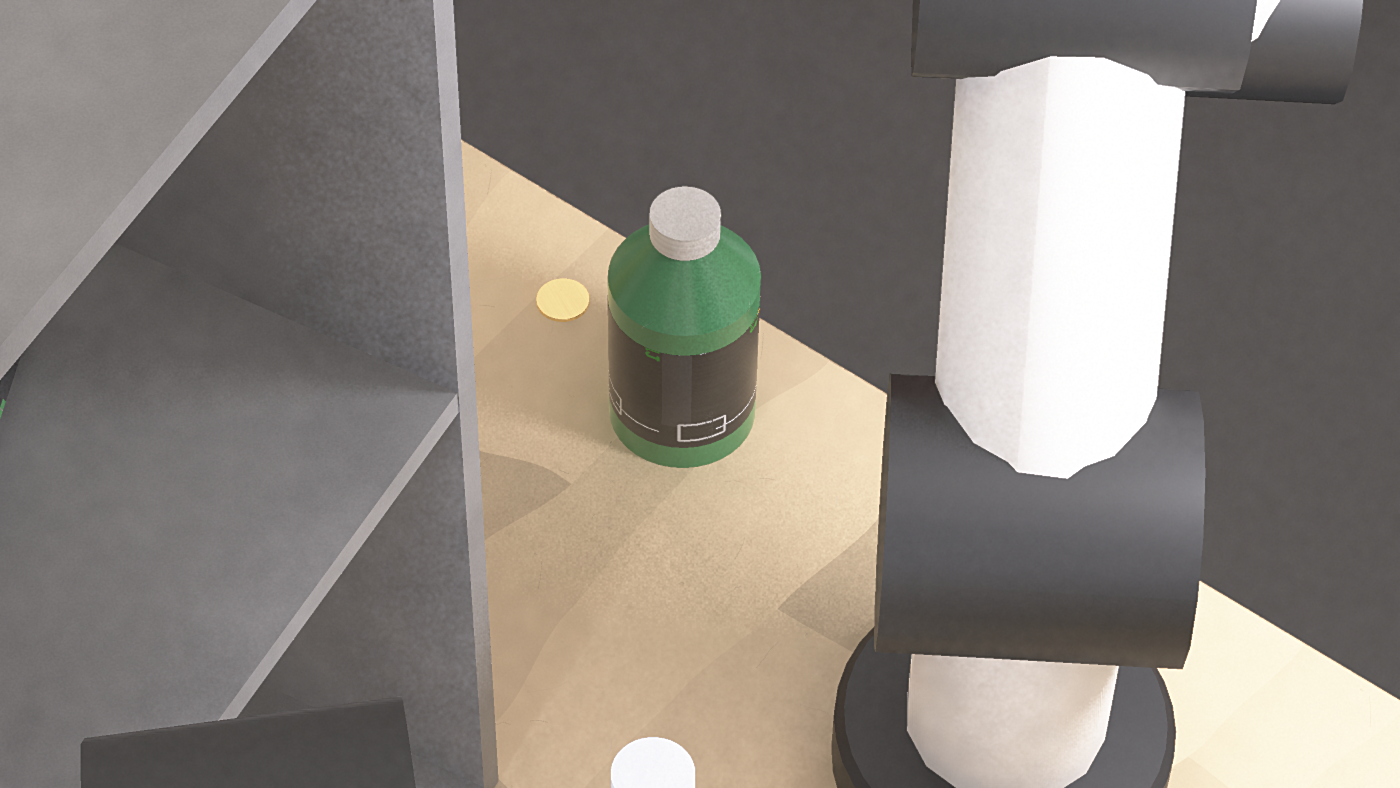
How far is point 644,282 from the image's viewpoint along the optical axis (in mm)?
1527

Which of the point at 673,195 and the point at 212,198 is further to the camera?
the point at 673,195

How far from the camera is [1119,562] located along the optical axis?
1321 mm

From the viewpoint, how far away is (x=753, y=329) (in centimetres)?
155.5

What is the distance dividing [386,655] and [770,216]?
1173 millimetres

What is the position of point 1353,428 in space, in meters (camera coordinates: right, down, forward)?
(0.449, 0.024, 2.469)

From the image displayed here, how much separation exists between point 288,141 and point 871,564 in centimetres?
44.6

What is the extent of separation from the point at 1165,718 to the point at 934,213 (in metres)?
1.133

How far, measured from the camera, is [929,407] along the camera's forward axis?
1.339 meters

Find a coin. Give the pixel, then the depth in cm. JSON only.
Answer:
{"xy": [562, 300], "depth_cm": 165.7}

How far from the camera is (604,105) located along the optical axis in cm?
264.4

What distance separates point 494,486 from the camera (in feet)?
5.230

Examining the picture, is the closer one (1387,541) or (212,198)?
(212,198)

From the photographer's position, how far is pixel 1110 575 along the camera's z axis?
1.323m

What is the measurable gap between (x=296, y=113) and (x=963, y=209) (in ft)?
0.846

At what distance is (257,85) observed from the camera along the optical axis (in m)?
1.199

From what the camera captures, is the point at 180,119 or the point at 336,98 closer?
the point at 180,119

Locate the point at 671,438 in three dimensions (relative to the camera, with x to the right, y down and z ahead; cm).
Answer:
(-1.3, 2.0, 158.5)
